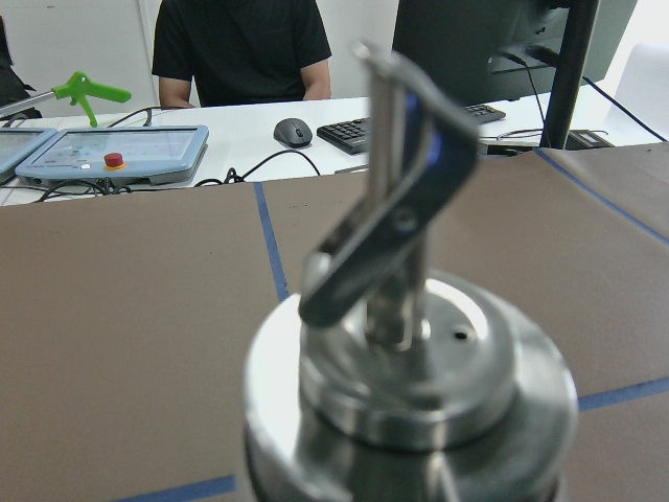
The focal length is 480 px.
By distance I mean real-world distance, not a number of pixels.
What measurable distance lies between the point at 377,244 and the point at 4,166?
92.7 cm

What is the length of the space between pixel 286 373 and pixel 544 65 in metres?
0.843

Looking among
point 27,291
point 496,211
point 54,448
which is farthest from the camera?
point 496,211

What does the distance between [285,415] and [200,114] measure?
113.5 cm

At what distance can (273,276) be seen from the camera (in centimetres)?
44.5

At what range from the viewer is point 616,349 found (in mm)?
370

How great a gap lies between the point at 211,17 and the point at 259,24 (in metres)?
0.131

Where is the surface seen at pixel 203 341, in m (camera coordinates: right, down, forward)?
(-0.102, 0.071, 0.373)

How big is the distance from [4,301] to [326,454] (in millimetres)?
395

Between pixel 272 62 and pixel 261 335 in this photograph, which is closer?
pixel 261 335

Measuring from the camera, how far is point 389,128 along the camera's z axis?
114mm

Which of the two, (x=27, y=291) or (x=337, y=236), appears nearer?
(x=337, y=236)

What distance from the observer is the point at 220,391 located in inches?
13.07

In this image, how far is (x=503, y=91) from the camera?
81.4 cm

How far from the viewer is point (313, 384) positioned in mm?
142

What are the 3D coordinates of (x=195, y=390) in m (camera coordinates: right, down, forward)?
(-0.096, 0.097, 0.332)

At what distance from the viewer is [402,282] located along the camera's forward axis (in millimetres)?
134

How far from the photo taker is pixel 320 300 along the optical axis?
13.3 centimetres

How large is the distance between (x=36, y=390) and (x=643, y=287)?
1.640 ft

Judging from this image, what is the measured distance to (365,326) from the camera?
15.3 centimetres

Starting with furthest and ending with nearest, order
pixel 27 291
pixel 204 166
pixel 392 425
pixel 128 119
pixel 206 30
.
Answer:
pixel 206 30
pixel 128 119
pixel 204 166
pixel 27 291
pixel 392 425

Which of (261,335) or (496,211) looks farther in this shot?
(496,211)

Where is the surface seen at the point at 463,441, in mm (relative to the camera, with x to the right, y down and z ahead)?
(35, 53, 132)
